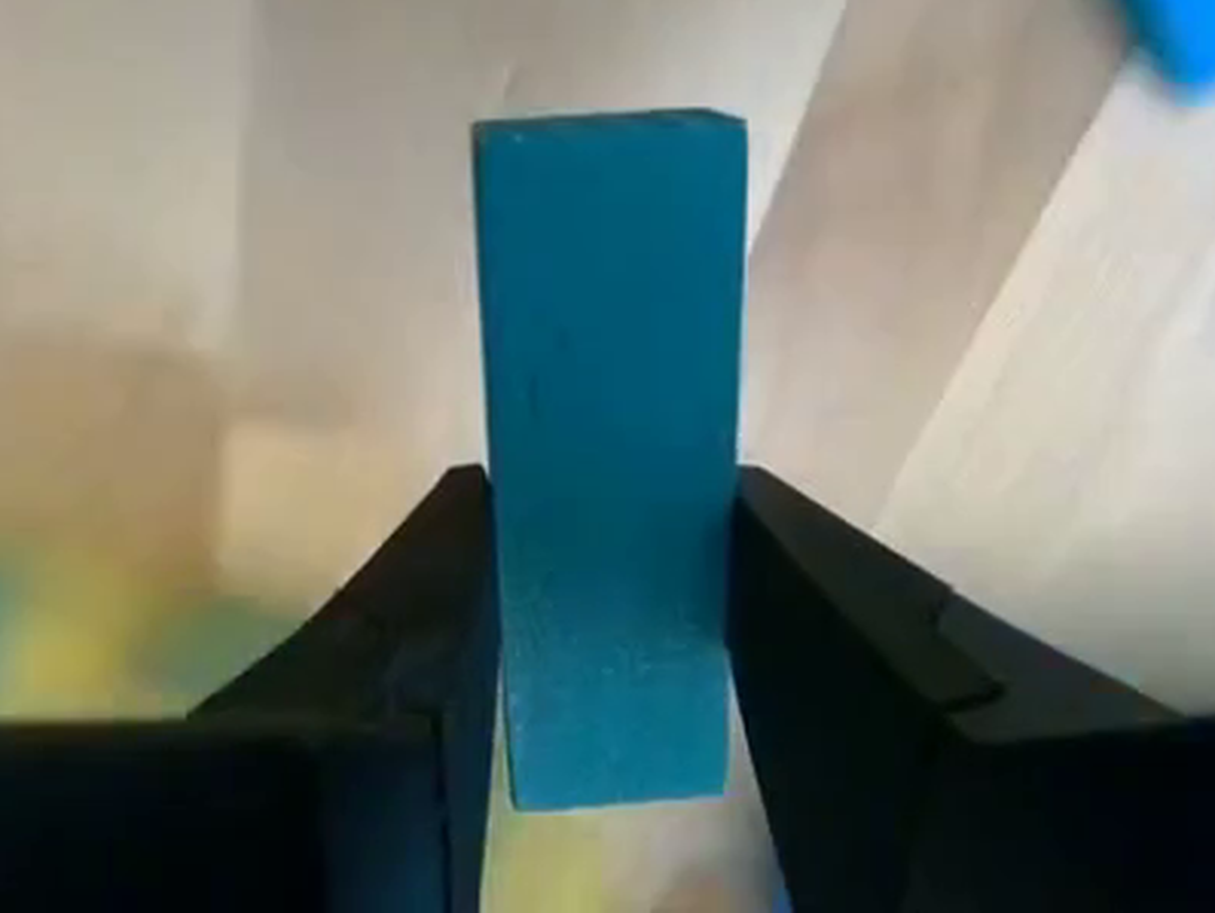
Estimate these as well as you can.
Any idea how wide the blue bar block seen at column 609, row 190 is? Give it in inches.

Approx. 0.9 inches

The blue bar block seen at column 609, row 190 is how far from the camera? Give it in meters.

Approx. 0.083 meters

